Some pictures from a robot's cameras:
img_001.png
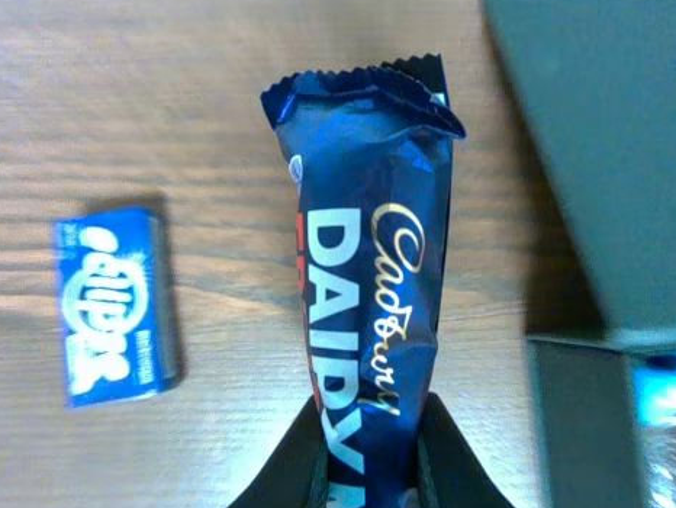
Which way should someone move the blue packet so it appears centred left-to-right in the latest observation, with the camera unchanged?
Right.
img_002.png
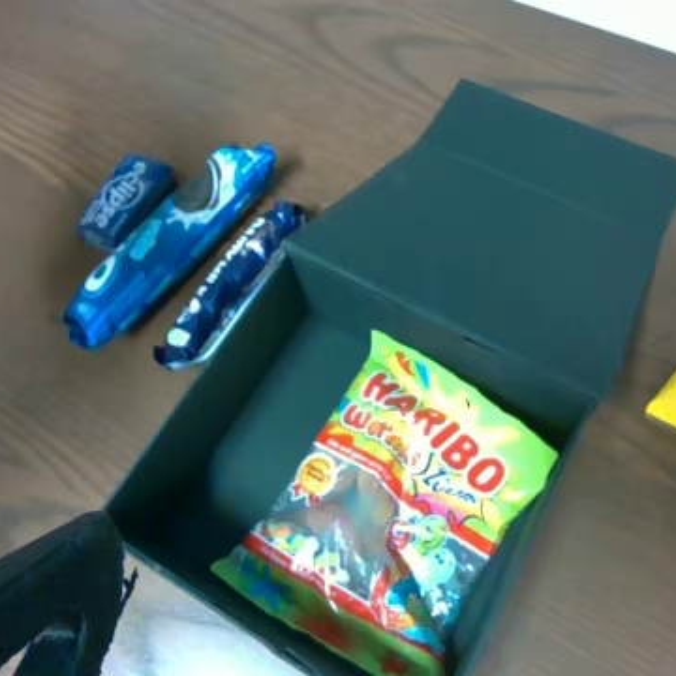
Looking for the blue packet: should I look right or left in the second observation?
Left.
